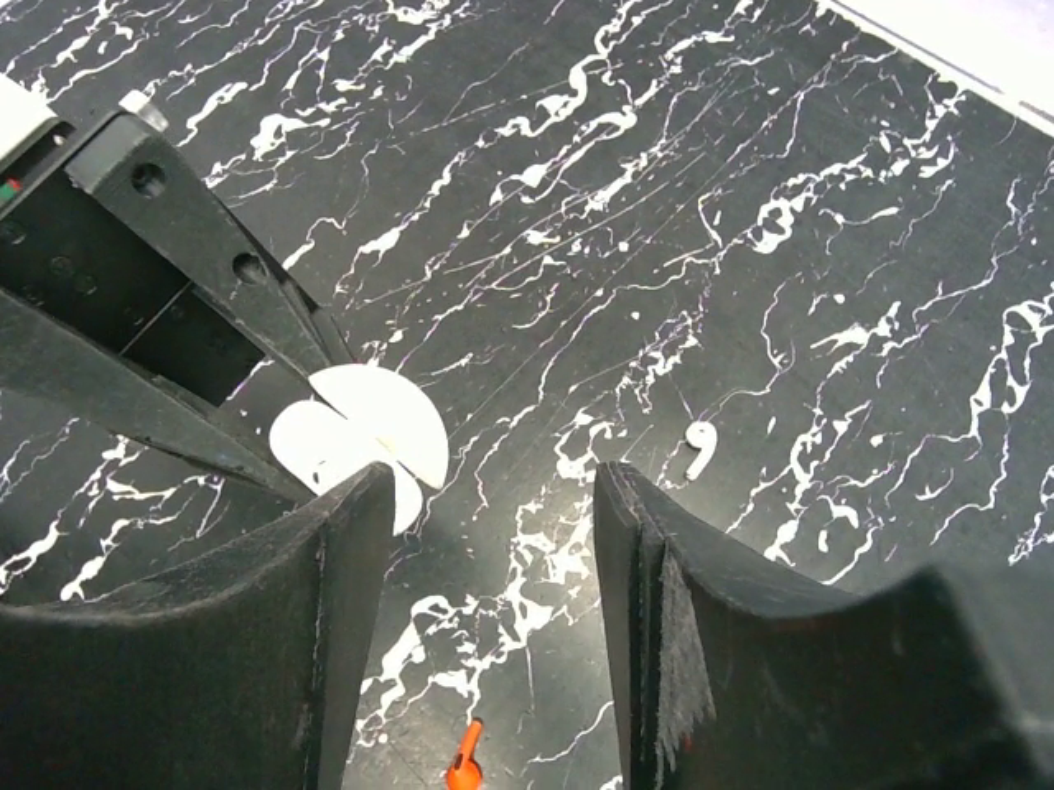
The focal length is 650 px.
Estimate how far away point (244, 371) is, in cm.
23.8
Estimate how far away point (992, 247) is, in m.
0.403
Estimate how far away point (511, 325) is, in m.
0.398
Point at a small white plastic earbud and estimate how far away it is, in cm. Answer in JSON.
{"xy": [700, 435], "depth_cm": 36.6}
